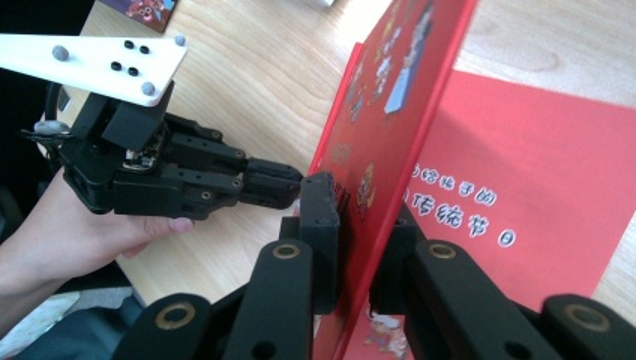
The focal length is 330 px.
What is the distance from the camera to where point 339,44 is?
23.9 centimetres

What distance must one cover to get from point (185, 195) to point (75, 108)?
0.280m

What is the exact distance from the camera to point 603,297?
17.4cm

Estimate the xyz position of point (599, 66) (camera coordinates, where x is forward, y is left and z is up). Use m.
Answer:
(0.178, -0.155, 0.063)

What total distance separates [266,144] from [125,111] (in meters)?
0.117

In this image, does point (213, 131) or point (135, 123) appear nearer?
point (135, 123)

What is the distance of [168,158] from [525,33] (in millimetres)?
233

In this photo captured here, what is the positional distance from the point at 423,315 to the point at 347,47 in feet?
0.689

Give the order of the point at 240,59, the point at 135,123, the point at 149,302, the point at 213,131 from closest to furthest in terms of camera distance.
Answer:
the point at 135,123 → the point at 213,131 → the point at 240,59 → the point at 149,302

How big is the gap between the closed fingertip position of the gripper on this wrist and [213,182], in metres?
0.111

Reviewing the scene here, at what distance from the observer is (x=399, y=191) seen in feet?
0.220

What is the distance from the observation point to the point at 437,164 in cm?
19.8

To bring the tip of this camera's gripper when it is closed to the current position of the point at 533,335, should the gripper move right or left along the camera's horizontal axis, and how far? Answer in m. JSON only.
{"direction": "right", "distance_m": 0.023}

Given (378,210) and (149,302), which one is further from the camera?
(149,302)

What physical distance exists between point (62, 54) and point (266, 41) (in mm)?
157

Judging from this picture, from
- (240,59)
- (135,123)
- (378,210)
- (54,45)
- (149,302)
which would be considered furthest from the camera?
(149,302)

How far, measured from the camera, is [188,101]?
299mm

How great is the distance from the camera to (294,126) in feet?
0.830

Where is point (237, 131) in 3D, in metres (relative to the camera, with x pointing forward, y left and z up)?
(0.275, 0.066, 0.042)

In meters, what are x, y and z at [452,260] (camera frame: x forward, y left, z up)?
(0.068, -0.028, -0.017)

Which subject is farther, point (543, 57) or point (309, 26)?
point (309, 26)

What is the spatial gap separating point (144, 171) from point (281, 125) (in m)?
0.108

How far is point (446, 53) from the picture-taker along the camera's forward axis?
0.206ft

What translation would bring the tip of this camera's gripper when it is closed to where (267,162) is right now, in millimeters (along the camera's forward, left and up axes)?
(118, 43, 21)

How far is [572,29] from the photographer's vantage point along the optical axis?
0.600ft

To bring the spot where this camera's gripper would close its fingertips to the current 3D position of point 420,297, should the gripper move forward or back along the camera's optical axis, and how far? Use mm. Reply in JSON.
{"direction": "back", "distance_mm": 41}

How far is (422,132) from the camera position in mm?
65
